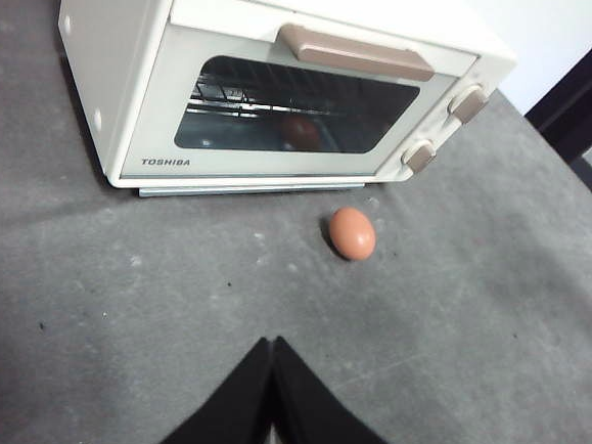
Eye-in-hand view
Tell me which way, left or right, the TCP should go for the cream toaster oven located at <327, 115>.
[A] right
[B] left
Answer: A
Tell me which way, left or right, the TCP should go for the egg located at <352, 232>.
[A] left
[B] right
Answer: B
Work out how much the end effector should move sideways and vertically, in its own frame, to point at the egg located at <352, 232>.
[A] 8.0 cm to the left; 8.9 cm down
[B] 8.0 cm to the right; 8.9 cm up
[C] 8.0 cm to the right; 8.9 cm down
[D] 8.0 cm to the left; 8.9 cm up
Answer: C
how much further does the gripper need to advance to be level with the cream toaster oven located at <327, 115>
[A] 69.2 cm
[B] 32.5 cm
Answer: B
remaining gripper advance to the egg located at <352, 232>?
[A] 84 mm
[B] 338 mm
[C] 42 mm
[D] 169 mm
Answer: B
